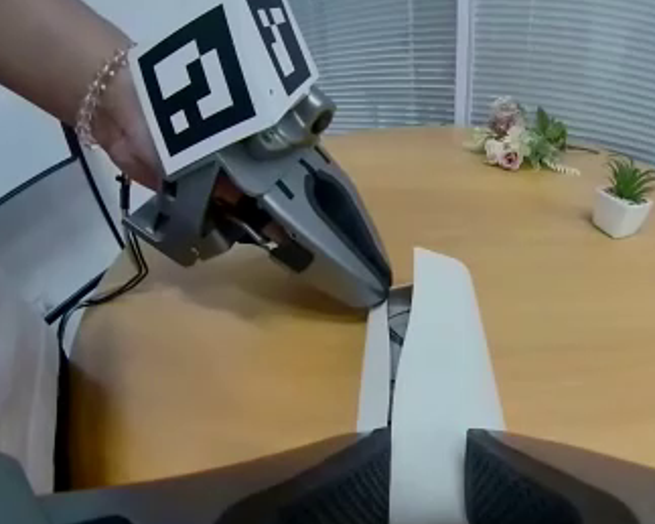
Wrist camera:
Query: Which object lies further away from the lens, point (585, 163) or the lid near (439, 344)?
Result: Point (585, 163)
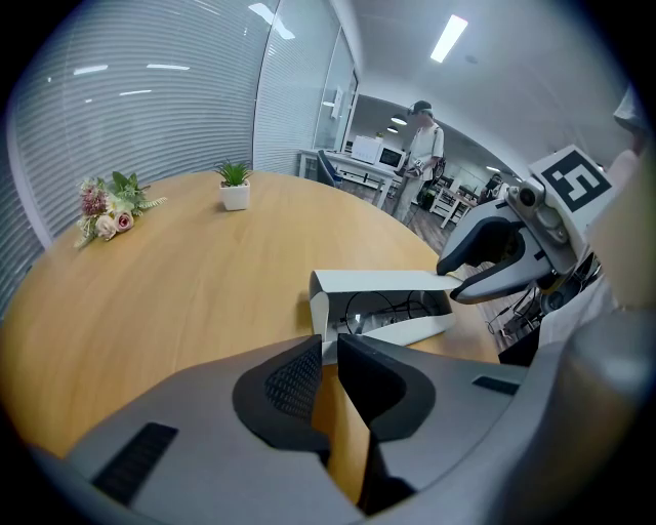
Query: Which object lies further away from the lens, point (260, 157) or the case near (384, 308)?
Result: Point (260, 157)
